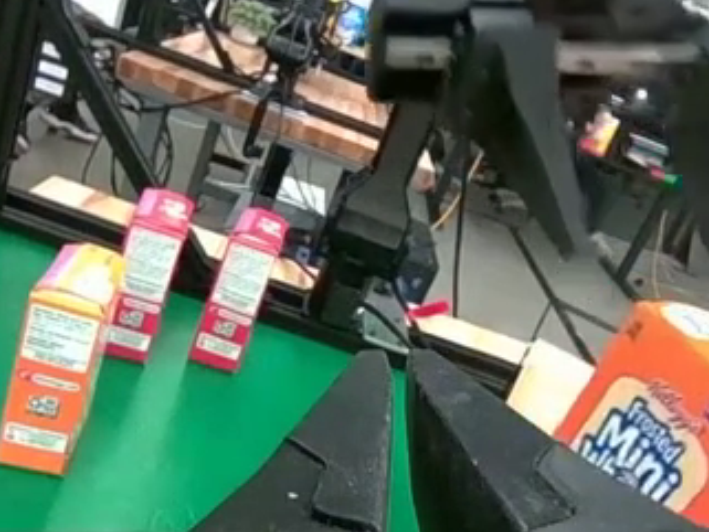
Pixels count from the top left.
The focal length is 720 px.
Check this for me: is the orange box at (73, 296) wider than 2 centimetres?
yes
Compared with the red box at (261, 230), which side is the orange box at (73, 296) on in the image, left or right?
left
From the camera's point of view, does the orange box at (73, 296) need to move closer or farther to get to the red box at (261, 230)?
farther
